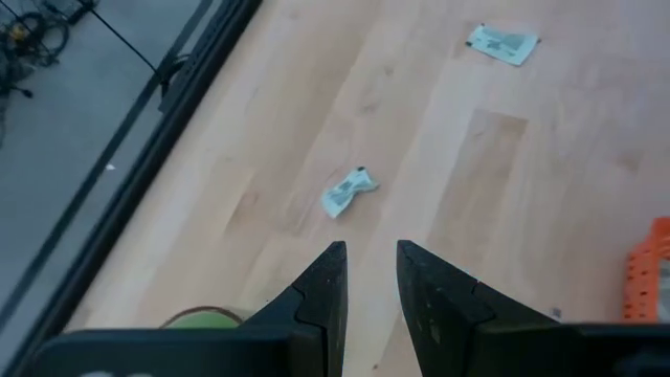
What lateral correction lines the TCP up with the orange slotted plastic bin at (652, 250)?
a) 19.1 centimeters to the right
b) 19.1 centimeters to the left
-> a
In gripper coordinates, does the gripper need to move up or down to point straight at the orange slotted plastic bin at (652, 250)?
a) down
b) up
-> a
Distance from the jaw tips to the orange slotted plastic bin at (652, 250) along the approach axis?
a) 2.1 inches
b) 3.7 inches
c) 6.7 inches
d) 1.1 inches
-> b
